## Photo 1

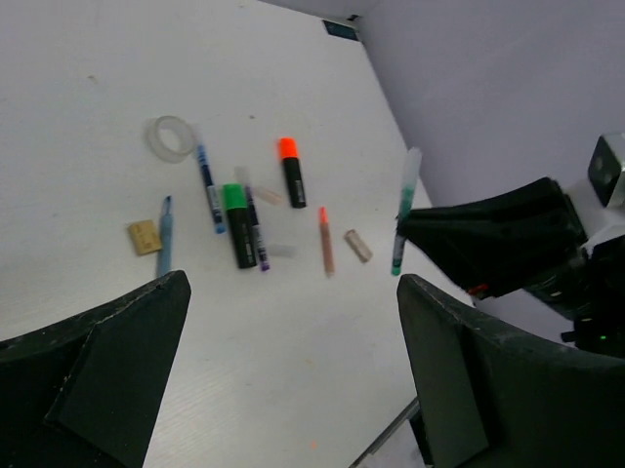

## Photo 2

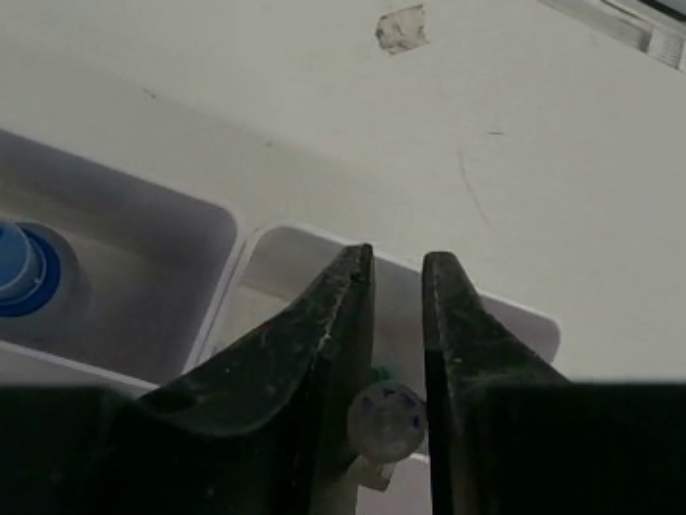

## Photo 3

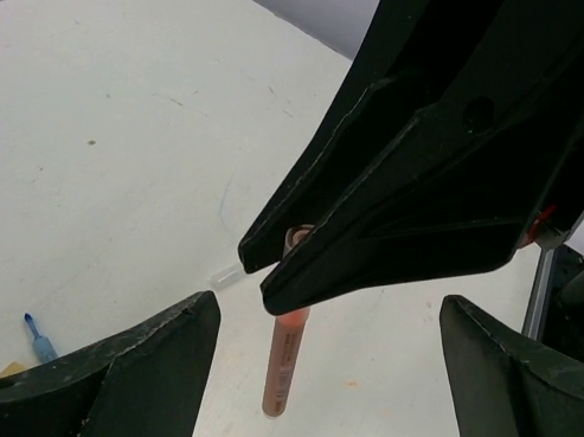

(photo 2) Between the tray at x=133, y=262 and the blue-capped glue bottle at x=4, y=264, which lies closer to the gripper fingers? The answer is the blue-capped glue bottle.
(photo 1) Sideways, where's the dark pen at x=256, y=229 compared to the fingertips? Estimate: 5.8 cm to the left.
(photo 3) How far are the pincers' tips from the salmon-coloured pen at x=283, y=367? Roughly 4.8 cm.
